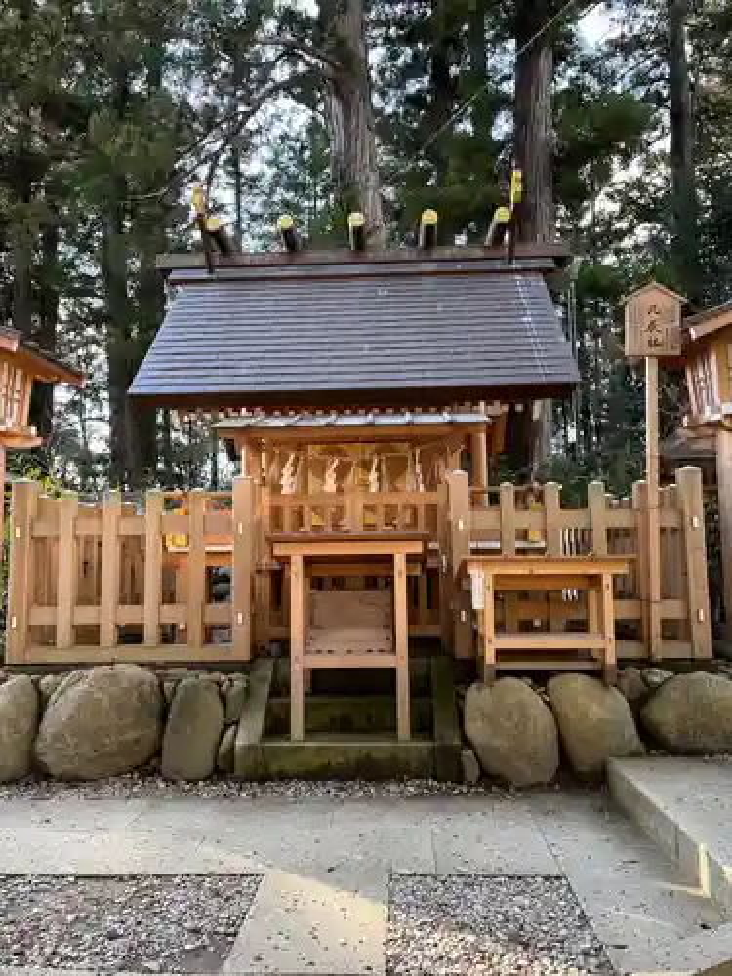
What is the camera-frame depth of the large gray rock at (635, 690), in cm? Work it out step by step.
Opposite edges: (618, 670), (636, 714)
True span parallel to the image plane: about 32.6 cm
Span in the image = sqrt((636 - 618)^2 + (714 - 670)^2) = 48 px
Focal length: about 700 px
Distance = focal length * true span / span in the image = 700 * 32.6 / 48 = 475.4 cm
